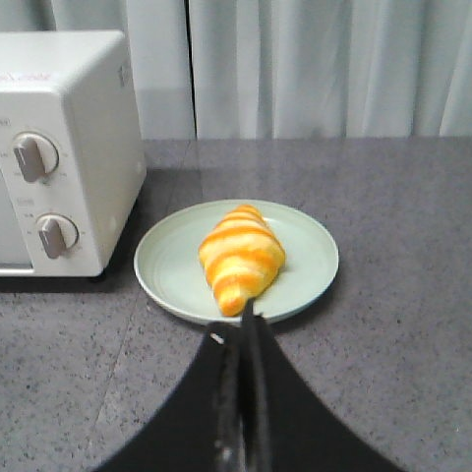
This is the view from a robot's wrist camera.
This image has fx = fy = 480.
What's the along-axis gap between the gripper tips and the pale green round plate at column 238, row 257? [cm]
30.1
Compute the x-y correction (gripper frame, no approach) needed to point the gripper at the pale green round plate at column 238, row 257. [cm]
right by 0.3; down by 11.0
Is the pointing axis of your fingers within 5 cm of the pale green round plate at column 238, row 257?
no
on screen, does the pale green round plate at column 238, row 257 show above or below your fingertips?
above
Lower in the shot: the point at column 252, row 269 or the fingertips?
the fingertips
